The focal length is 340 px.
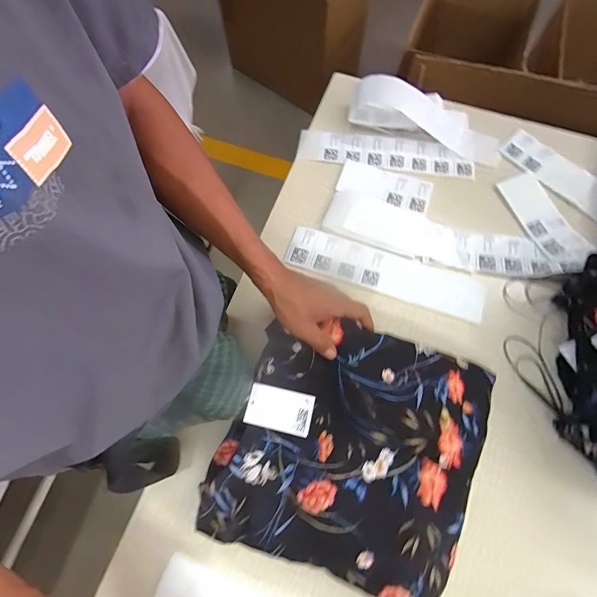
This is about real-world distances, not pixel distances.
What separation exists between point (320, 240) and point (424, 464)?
33.3 centimetres

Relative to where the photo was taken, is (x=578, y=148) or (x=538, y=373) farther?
(x=578, y=148)

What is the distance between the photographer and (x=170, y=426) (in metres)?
0.376

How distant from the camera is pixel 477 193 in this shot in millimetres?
557

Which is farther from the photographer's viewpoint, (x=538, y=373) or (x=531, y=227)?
(x=531, y=227)

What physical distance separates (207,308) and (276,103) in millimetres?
1572

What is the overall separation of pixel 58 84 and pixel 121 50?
0.360ft

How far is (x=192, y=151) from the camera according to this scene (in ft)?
1.140

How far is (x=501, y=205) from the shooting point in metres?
0.548

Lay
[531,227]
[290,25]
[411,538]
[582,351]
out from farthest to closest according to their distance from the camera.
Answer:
[290,25] → [531,227] → [582,351] → [411,538]

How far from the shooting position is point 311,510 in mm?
364

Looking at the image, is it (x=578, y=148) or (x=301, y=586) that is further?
(x=578, y=148)

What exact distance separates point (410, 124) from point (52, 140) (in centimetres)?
52.6

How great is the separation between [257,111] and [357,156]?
131.1 centimetres

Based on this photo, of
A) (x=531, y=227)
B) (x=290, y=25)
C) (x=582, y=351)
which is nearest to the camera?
(x=582, y=351)

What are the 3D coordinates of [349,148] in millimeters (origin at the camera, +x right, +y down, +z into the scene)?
(88, -260, 584)

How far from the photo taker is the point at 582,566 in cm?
39.5

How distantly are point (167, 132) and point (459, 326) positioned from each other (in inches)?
17.30

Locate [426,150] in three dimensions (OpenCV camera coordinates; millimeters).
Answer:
(218, -252, 572)

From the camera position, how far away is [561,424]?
419 mm

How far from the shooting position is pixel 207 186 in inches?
14.00

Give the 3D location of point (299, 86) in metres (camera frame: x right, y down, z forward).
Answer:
(0.006, -0.899, 1.432)

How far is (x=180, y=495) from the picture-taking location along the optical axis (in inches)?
16.67
